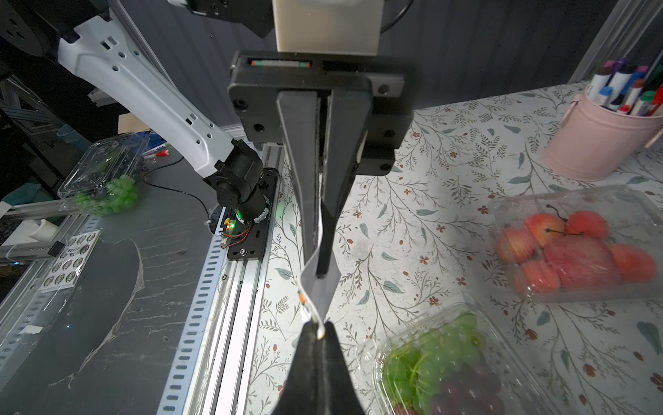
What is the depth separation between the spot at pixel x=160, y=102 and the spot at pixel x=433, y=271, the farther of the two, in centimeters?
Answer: about 5.2 cm
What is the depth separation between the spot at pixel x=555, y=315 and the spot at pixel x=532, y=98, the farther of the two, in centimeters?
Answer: about 21.7 cm
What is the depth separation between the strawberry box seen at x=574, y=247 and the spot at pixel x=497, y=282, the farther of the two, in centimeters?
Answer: about 5.0 cm
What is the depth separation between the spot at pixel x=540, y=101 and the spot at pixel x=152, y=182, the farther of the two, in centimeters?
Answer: about 11.2 cm
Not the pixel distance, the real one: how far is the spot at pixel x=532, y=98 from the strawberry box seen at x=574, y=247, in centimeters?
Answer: about 38.9 cm
